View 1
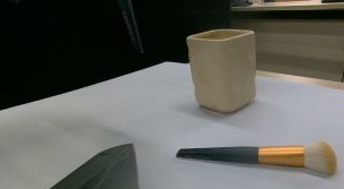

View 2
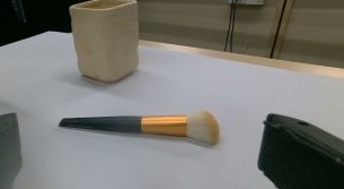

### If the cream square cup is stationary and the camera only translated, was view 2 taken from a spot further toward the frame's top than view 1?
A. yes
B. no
B.

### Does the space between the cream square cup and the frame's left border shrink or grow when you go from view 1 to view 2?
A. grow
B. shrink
B.

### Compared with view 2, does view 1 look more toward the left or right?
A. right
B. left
B.

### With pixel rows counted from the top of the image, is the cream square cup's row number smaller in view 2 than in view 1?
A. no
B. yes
B.

